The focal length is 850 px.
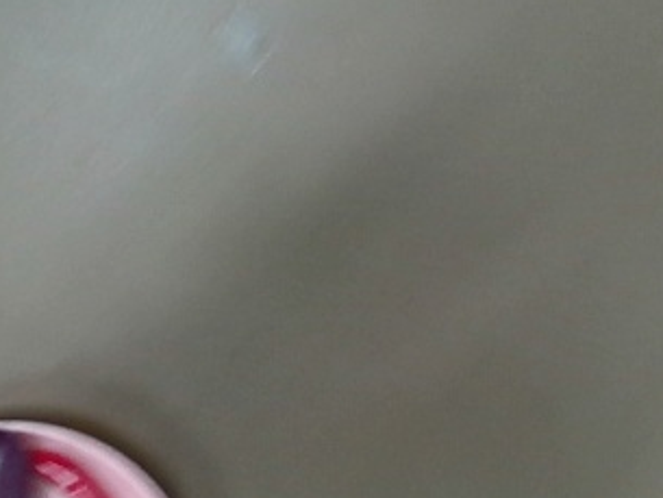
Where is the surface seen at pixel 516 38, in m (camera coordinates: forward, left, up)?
(0.446, -0.094, 0.109)

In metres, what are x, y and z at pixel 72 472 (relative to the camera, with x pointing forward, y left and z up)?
(0.453, 0.143, -0.123)

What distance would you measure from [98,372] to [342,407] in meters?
0.138

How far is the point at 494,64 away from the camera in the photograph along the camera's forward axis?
0.448 meters

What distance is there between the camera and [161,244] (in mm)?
444

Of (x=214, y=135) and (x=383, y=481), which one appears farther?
(x=383, y=481)

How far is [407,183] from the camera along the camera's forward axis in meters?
0.456

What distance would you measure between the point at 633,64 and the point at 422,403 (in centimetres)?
21.5

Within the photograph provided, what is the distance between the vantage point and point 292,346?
1.537ft

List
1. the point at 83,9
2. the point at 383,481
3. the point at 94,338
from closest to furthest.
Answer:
the point at 83,9, the point at 94,338, the point at 383,481

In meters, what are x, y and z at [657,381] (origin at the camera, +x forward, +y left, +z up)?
(0.502, -0.184, -0.075)

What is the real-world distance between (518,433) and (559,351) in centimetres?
5.3

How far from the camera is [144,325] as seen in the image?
0.454m

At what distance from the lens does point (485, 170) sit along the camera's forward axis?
0.460 m

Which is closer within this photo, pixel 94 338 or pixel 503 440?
pixel 94 338

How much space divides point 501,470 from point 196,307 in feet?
0.660

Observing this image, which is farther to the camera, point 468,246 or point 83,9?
point 468,246

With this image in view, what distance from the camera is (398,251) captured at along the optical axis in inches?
18.24

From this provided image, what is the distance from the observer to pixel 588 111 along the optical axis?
46.0 cm

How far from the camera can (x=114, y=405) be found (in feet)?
1.513

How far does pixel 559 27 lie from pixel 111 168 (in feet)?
0.800

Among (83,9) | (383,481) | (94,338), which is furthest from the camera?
(383,481)

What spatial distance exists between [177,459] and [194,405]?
0.112 ft
